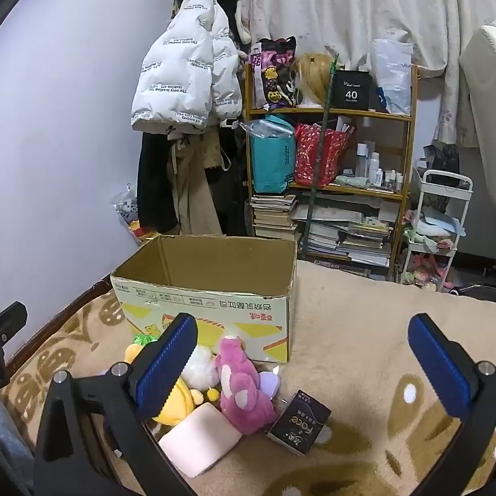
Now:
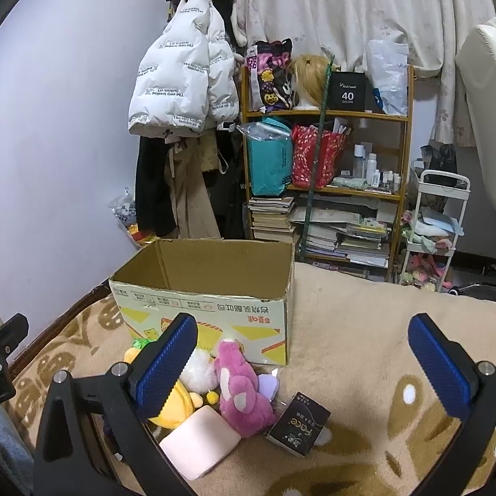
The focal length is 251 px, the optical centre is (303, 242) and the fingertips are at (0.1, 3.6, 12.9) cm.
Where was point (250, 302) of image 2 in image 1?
[253, 299]
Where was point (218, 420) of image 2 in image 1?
[218, 418]
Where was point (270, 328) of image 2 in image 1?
[272, 325]
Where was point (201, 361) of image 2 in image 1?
[202, 358]
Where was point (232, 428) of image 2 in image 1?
[232, 426]
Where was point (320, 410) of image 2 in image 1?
[321, 409]
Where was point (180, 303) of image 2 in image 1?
[182, 299]
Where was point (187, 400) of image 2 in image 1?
[187, 397]
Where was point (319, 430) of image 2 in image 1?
[320, 429]
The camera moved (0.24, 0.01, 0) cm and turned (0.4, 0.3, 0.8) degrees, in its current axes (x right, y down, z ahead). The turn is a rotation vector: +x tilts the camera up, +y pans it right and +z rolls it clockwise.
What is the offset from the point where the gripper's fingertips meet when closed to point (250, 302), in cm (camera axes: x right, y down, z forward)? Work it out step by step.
In image 1: (253, 299)
Lens distortion: small
Corrected for the turn = (253, 299) rotated by (-0.4, -0.3, -0.8) degrees = (252, 302)
Shift in x = 252 - 250 = 2 px, too small to triangulate
Depth by eye ≈ 25.2 cm
Right of the camera ≈ -5.5 cm
Down from the camera ≈ 6.2 cm
From the fingertips = (right, down, depth) - fingertips = (-5.5, 6.2, 25.2) - (0.1, 3.6, 12.9) = (-5.6, 2.6, 12.3) cm
Would closing now pinch that exact spot? no
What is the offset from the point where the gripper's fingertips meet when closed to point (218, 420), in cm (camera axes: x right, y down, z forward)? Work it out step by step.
In image 1: (218, 418)
Lens distortion: too large to triangulate
Depth by eye ≈ 18.9 cm
Right of the camera ≈ -8.4 cm
Down from the camera ≈ 17.4 cm
From the fingertips = (right, down, depth) - fingertips = (-8.4, 17.4, 18.9) - (0.1, 3.6, 12.9) = (-8.5, 13.8, 6.0) cm
Would closing now pinch that exact spot? no
